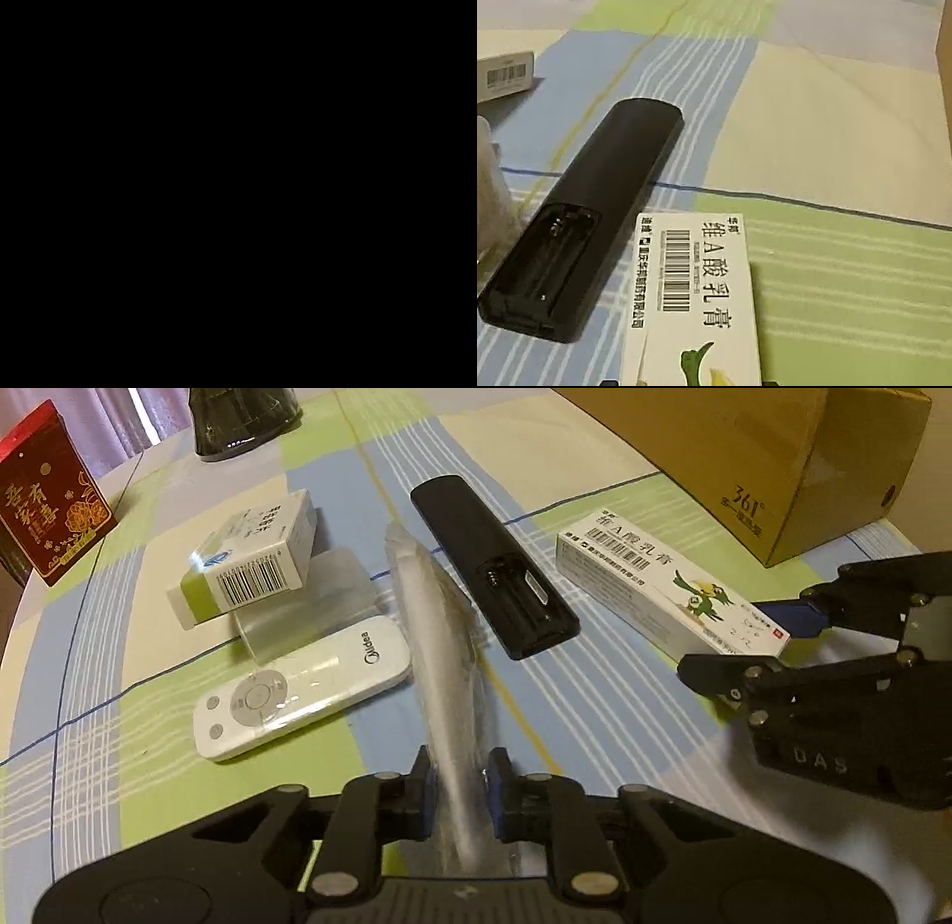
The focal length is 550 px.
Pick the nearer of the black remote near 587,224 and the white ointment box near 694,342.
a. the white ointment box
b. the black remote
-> a. the white ointment box
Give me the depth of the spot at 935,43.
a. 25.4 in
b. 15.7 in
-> b. 15.7 in
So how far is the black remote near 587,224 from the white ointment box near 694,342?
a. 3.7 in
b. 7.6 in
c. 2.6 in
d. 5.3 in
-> a. 3.7 in
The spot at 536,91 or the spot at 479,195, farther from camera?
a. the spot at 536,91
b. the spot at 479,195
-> a. the spot at 536,91
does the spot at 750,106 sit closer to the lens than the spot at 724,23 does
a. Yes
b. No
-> a. Yes
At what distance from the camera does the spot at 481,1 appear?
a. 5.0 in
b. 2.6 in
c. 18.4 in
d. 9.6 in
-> c. 18.4 in
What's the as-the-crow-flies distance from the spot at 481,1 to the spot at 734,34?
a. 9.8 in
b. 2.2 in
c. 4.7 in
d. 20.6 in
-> a. 9.8 in
